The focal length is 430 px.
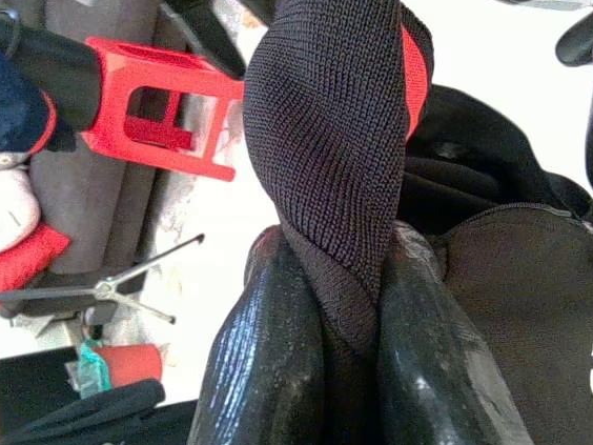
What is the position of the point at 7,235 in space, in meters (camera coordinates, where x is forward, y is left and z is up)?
(1.320, 0.894, -0.039)

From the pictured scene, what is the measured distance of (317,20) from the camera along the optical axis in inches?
2.93

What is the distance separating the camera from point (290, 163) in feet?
0.230

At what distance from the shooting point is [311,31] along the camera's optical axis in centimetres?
7.5

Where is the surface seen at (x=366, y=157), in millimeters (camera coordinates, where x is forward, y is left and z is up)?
(68, -11, 11)

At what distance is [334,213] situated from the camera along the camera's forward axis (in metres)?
0.065

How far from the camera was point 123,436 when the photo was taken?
2.944ft

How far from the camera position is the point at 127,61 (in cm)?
103.7

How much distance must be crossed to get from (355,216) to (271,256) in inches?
0.61

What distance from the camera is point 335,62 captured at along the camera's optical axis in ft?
0.236

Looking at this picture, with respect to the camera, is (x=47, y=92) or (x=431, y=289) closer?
(x=431, y=289)

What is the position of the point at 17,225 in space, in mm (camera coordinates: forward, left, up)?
(1330, 872, -10)

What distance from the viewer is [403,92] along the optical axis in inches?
2.79

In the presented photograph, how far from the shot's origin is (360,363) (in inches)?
2.48

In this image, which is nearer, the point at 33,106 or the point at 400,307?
the point at 400,307

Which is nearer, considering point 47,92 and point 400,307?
point 400,307

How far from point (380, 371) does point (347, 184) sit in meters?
0.028

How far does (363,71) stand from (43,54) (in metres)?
1.109

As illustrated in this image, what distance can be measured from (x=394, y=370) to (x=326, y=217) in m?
0.024

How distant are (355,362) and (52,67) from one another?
112.2cm

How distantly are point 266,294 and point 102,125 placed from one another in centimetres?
115.1
